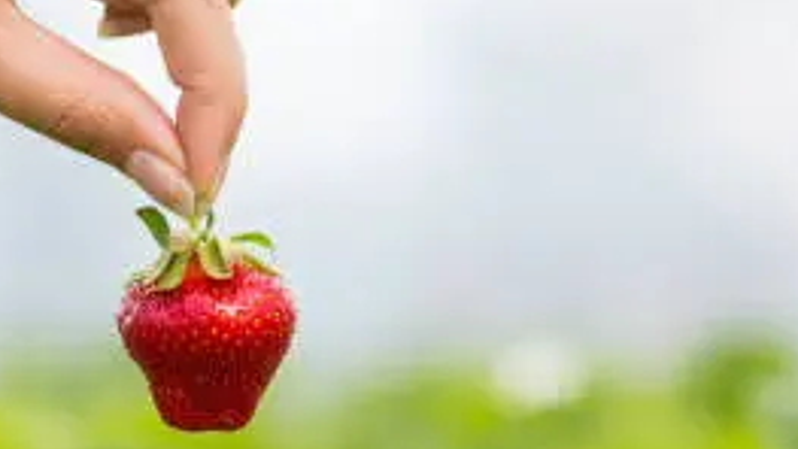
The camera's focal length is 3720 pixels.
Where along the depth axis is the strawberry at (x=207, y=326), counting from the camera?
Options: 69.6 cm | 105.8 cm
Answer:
69.6 cm
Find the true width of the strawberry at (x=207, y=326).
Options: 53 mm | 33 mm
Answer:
33 mm
